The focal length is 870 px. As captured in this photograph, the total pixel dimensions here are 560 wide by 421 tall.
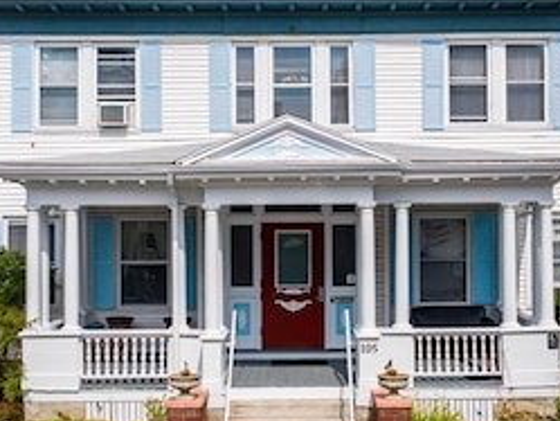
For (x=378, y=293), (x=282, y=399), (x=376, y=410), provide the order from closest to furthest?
1. (x=376, y=410)
2. (x=282, y=399)
3. (x=378, y=293)

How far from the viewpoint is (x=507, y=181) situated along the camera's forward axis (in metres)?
12.8

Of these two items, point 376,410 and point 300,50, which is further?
point 300,50

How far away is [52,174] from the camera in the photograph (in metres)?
12.8

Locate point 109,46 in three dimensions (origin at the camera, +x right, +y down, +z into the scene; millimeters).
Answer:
(-3013, -2902, 15457)

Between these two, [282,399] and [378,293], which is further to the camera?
[378,293]

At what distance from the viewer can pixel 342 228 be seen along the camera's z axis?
15.0 m

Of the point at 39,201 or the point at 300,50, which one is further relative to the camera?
the point at 300,50

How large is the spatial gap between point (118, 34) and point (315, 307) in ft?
19.4

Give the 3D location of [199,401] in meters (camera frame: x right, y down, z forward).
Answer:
(-0.97, 2.29, 10.50)

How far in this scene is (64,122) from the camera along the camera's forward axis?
1547 centimetres

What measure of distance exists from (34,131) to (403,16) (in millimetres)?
6778

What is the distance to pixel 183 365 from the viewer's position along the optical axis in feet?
42.1

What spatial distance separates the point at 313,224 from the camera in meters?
15.0

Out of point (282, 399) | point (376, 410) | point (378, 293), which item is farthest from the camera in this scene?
point (378, 293)

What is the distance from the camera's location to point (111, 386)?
42.6 feet

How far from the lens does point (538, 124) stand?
15190 mm

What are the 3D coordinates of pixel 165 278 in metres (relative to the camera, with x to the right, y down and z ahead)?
(-2.01, 1.18, 15.38)

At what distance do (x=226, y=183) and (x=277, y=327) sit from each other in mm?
3397

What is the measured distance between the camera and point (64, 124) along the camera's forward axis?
15.4 metres

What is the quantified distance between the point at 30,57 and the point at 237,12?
12.2ft

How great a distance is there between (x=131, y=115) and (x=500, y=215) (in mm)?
6557

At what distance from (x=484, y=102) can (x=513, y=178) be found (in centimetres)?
298
